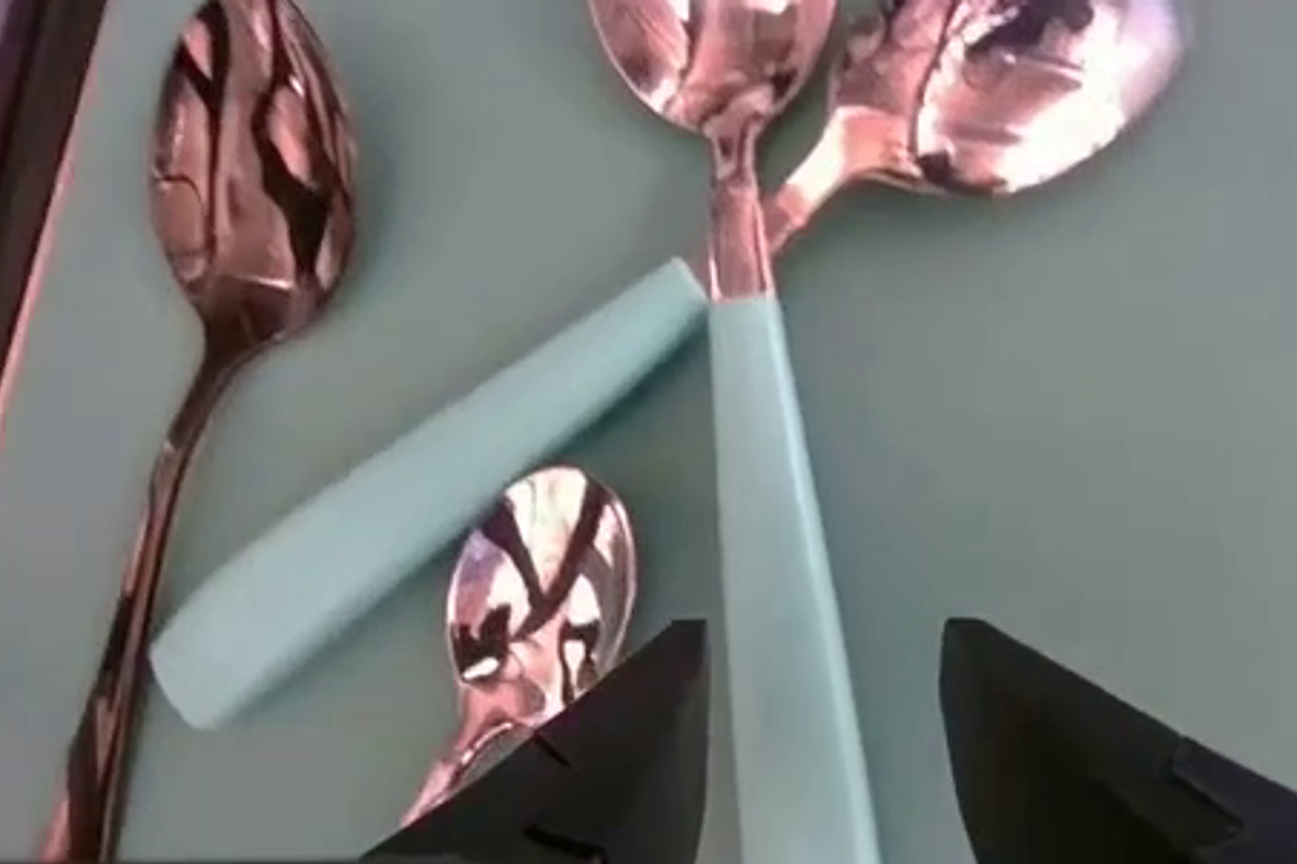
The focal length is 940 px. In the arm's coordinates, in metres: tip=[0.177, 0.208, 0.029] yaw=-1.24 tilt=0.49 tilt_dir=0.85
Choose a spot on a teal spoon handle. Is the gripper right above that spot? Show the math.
Teal spoon handle: at (779, 575)
Going straight down, the gripper lands at: (881, 653)
Gap right in the image ~ -0.013 m
Gap up in the image ~ 0.012 m
Image right, in the arm's axes = (cos(yaw), sin(yaw)) = (cos(-1.24), sin(-1.24)) = (0.325, -0.946)
Image up, in the arm's axes = (-sin(yaw), cos(yaw)) = (0.946, 0.325)
Move = gap right * image right + gap up * image up = -0.013 * (0.325, -0.946) + 0.012 * (0.946, 0.325) = (0.007, 0.016) m
New position = tip + move = (0.177, 0.208) + (0.007, 0.016) = (0.184, 0.224) m
Length of the move = sqrt(0.007**2 + 0.016**2) = 0.017 m
Lined up (within 0.02 m)? 0.017 < 0.02, so yes
